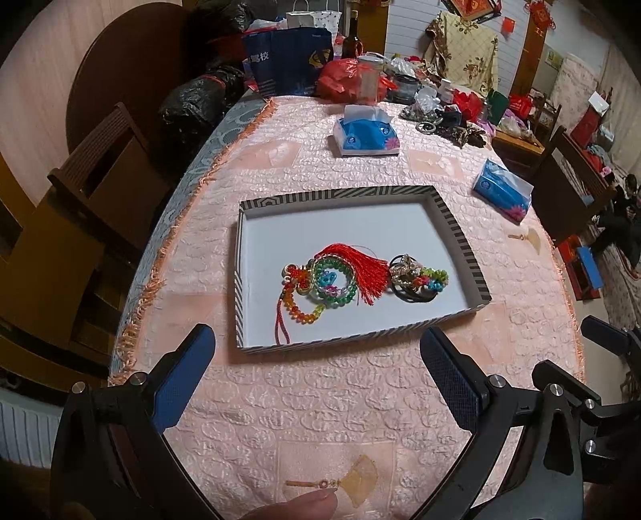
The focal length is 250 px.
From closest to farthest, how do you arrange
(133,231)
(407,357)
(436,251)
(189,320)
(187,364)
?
1. (187,364)
2. (407,357)
3. (189,320)
4. (436,251)
5. (133,231)

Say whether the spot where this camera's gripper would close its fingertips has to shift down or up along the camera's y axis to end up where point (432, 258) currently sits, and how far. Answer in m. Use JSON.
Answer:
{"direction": "up", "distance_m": 0.040}

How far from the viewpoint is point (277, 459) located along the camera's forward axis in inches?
8.27

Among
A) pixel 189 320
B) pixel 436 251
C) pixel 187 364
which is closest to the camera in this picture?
pixel 187 364

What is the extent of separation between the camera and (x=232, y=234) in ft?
1.23

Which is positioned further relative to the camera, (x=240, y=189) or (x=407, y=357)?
(x=240, y=189)

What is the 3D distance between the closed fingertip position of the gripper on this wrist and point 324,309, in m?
0.18

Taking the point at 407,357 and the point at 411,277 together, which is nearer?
the point at 407,357

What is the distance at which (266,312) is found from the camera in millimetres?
307

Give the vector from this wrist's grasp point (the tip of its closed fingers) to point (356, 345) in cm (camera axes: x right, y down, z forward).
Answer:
(4.8, 6.6, 15.5)

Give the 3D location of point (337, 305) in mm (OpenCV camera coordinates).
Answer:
(26, 55, 312)

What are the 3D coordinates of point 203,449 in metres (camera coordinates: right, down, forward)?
(-0.137, 0.225, 0.209)

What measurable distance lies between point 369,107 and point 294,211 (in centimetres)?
28.5

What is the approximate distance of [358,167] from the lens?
1.535 ft

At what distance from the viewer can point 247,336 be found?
290mm

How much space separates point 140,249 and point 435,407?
843mm

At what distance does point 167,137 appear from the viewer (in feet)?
2.12

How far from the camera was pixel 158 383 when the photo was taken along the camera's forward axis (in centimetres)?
6.4

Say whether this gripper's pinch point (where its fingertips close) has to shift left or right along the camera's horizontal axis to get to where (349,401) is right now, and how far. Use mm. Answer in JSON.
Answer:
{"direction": "right", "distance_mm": 38}

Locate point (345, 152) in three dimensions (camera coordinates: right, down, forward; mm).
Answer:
(60, -231, 480)

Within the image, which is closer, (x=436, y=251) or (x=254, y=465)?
(x=254, y=465)

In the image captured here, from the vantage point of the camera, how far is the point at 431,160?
492 millimetres

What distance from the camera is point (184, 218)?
15.72 inches

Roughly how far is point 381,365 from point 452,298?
0.14 metres

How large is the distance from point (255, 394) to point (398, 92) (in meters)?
0.90

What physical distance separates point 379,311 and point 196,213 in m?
0.35

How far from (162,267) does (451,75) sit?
3.12 m
